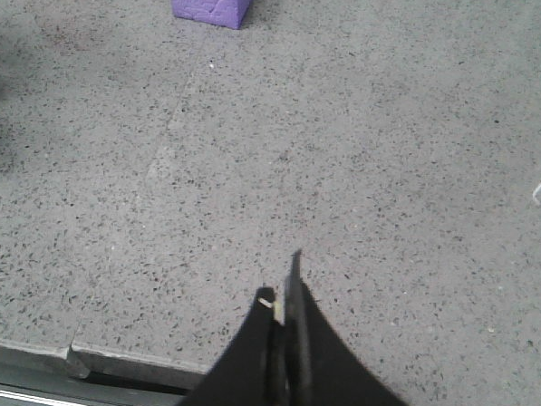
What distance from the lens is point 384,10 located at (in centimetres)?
42.3

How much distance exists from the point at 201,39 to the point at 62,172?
167mm

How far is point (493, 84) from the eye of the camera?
36.7 centimetres

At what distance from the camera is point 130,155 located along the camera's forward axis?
297mm

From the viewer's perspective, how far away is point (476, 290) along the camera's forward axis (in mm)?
255

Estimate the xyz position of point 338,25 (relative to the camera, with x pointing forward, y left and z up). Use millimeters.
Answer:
(403, -61, 160)

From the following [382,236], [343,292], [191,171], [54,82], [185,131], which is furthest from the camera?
[54,82]

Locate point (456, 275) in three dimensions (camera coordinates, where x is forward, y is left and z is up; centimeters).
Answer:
(26.0, -10.8, -4.2)

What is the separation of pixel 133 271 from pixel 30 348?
60 mm

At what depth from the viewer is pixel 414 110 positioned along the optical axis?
342 mm

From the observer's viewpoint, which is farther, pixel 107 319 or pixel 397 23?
pixel 397 23

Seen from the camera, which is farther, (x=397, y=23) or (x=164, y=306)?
(x=397, y=23)

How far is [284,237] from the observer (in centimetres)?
26.7

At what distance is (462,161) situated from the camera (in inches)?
12.33

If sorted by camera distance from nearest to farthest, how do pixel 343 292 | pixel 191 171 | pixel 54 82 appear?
pixel 343 292
pixel 191 171
pixel 54 82

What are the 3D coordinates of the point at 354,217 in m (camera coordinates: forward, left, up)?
(0.279, -0.053, -0.009)

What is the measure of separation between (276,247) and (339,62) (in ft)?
0.618

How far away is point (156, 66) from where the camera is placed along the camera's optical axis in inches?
13.86

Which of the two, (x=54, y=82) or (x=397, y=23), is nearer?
(x=54, y=82)

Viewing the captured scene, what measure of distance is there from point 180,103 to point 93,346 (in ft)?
0.588

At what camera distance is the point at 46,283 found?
242 millimetres

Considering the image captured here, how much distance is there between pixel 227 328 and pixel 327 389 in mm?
170

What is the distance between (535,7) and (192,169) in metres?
0.393
